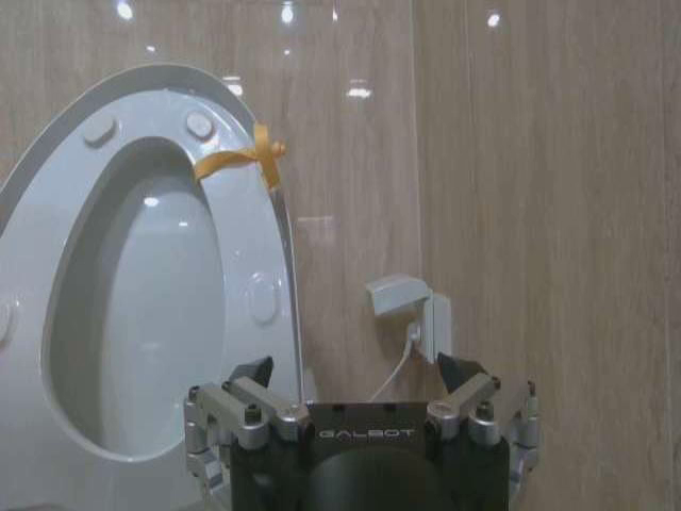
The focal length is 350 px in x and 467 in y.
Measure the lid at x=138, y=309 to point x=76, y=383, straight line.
4 inches
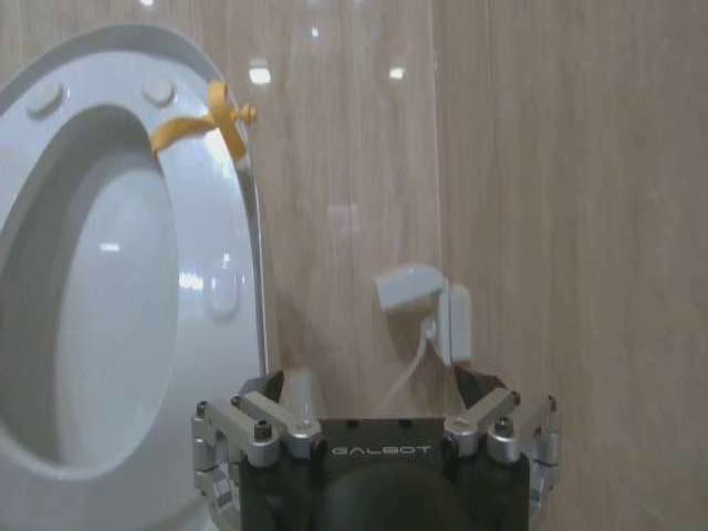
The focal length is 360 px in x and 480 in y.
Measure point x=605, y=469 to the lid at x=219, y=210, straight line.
16 inches
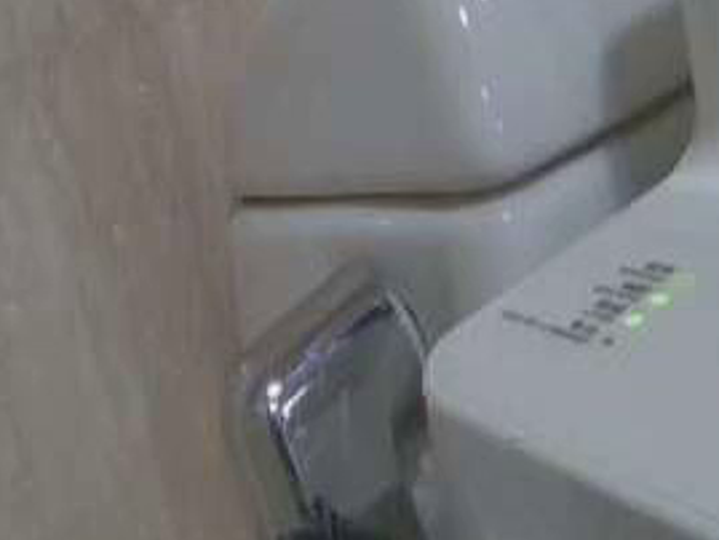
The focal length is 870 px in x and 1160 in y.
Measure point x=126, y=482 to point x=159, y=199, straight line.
4 inches
